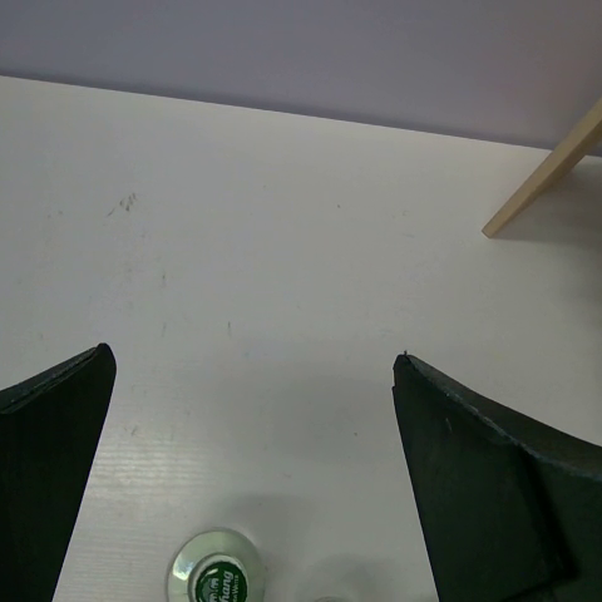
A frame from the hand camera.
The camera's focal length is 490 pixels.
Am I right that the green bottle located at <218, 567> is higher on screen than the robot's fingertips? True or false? false
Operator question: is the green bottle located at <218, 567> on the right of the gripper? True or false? false
